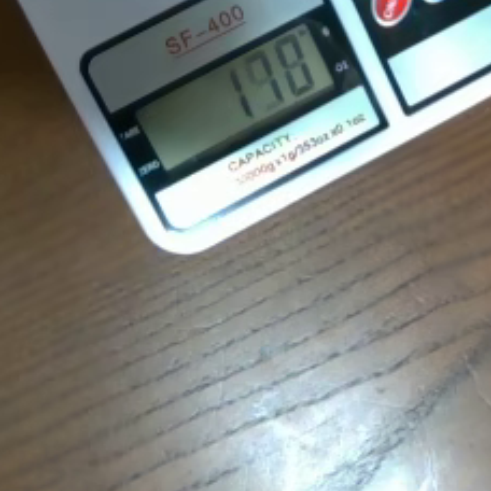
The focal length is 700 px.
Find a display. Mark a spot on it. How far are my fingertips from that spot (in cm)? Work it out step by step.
Where the fingertips would meet: at (222, 397), depth ~ 9.5 cm
Display: at (272, 80), depth ~ 18.9 cm
Forward = object depth - fingertip depth = 18.9 - 9.5 = 9.4 cm
Right of the fingertips ~ 1.3 cm
Down from the fingertips ~ -5.2 cm
Total distance = sqrt(forward**2 + right**2 + down**2) = sqrt(9.4**2 + 1.3**2 + (-5.2)**2) = 10.8 cm
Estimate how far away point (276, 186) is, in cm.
19.5
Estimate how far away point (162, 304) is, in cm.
20.5
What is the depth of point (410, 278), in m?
0.21
